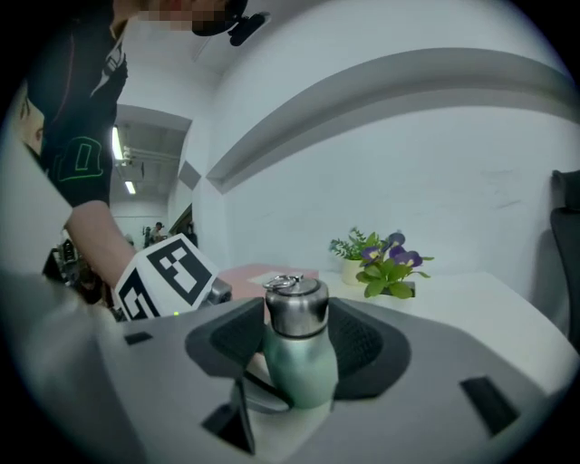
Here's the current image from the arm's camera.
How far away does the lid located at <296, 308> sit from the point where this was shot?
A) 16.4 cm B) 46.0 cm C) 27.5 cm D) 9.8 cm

D

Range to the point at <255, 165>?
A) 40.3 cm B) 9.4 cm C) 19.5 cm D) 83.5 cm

D

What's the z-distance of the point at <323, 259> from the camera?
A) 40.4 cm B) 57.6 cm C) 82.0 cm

B

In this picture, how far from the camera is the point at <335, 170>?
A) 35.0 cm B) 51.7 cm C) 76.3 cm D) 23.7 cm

B

